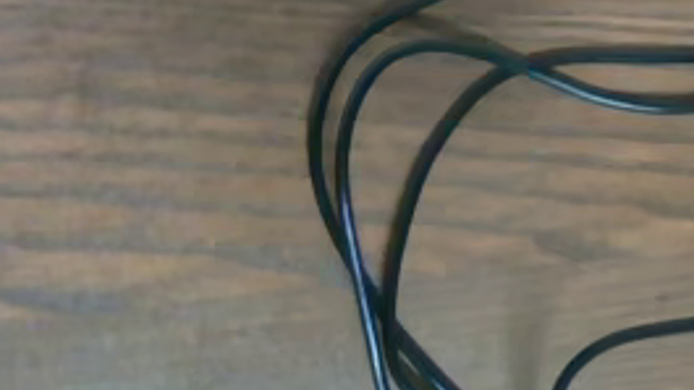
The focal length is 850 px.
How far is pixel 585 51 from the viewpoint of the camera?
1.048 ft

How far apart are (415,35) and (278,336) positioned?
0.384 feet

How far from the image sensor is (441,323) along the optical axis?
0.300 metres

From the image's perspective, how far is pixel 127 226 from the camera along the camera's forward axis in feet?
0.982

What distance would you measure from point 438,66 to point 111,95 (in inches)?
4.30

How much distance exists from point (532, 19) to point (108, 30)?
0.145 metres

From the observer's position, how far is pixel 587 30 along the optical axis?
32.1cm

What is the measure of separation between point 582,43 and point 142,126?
0.520 ft

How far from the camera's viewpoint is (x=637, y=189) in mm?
312

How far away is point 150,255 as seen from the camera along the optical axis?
11.75 inches

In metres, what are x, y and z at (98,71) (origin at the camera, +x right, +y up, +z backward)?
(-0.078, 0.039, -0.307)

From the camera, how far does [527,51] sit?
318 millimetres

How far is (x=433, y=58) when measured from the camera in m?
0.315

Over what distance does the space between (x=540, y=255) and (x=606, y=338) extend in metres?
0.040

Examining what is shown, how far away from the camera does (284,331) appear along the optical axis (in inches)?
11.70

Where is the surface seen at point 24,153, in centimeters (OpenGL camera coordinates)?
(-9.9, 1.2, -30.1)

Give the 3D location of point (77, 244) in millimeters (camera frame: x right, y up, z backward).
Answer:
(-84, -17, -298)
